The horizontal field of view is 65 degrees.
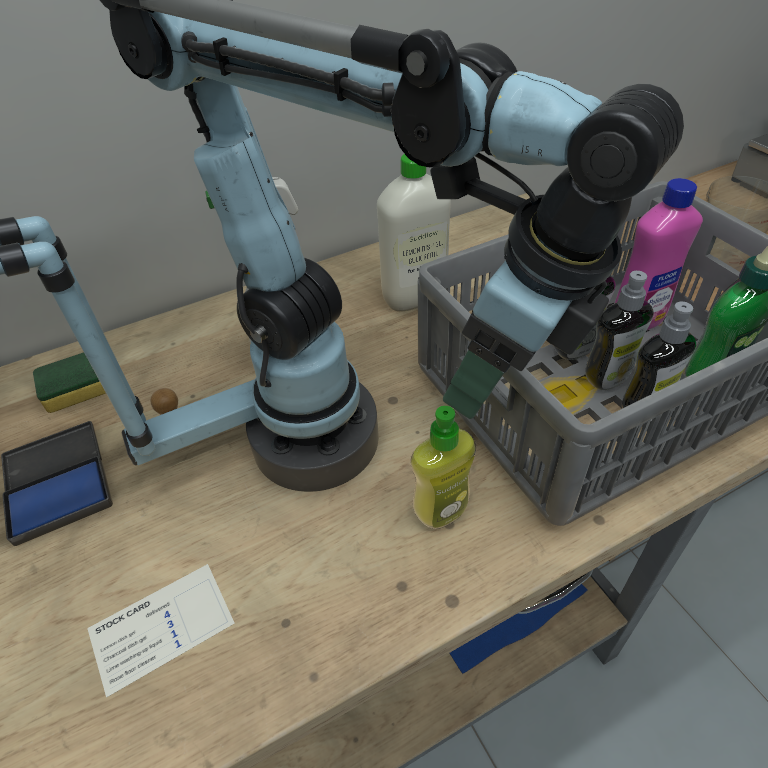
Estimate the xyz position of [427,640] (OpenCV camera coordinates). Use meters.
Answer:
(0.042, 0.247, 0.583)

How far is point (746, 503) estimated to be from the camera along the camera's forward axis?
169.5 centimetres

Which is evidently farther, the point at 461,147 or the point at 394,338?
the point at 394,338

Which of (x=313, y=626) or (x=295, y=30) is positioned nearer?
(x=295, y=30)

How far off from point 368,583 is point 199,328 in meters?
0.493

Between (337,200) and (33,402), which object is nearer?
(33,402)

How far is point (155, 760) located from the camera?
522mm

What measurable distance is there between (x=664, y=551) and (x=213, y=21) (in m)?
1.033

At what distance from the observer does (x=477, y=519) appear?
673 mm

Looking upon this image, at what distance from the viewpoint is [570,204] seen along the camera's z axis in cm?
33.5

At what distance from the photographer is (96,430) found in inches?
31.04

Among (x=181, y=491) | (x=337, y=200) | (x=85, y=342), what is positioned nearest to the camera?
(x=85, y=342)

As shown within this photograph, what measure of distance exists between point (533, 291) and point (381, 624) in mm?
379

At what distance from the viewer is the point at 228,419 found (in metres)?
0.682

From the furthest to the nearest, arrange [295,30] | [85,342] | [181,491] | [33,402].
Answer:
1. [33,402]
2. [181,491]
3. [85,342]
4. [295,30]

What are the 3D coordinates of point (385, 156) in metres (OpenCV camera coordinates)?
(0.002, -0.364, 0.971)

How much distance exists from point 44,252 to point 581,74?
949 millimetres

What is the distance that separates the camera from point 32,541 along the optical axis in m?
0.678

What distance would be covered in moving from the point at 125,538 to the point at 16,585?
0.374 feet

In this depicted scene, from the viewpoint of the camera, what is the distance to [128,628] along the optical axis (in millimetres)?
604

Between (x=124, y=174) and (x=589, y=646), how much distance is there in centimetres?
117.3

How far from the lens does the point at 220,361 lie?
0.870 meters

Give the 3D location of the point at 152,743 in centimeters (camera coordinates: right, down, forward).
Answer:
(-20.3, 31.5, 53.2)
